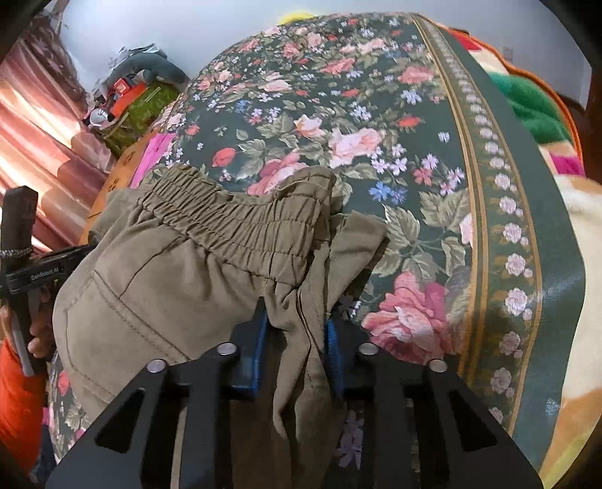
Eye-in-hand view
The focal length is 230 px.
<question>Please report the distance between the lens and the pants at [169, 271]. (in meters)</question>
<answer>0.133 m.</answer>
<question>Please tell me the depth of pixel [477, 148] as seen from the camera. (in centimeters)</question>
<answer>Looks like 11.2 cm.</answer>
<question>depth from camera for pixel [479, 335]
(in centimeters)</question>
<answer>About 7.2 cm from the camera.</answer>
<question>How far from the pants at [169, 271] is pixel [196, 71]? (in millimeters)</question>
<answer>Just about 1733 mm.</answer>
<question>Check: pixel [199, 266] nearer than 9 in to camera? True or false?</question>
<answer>True.</answer>
